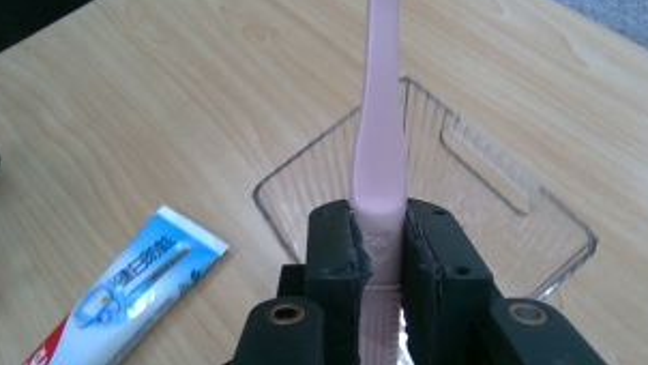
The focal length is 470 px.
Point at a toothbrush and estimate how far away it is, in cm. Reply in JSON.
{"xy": [378, 153], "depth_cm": 9.3}
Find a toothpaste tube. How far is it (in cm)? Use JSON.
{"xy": [174, 250], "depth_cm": 29.7}
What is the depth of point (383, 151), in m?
0.093
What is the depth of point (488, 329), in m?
0.071
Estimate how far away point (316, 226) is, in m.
0.091
